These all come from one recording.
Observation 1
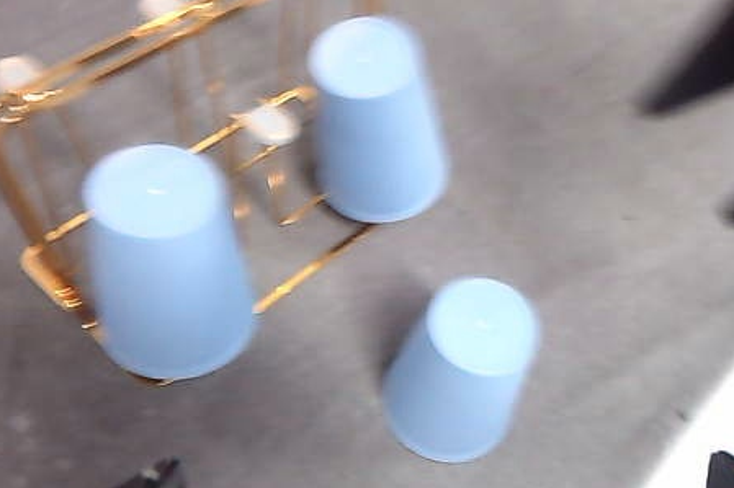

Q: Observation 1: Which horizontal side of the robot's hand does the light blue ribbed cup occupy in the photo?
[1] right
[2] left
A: [2]
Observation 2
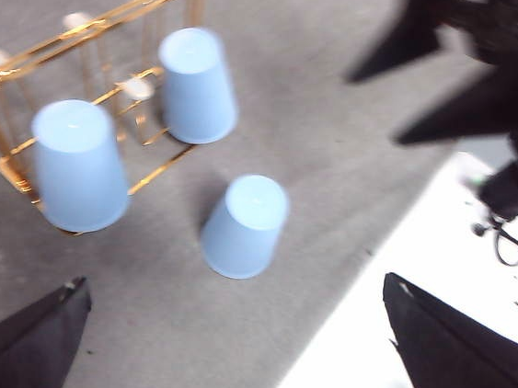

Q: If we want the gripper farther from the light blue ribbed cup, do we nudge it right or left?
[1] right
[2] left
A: [1]
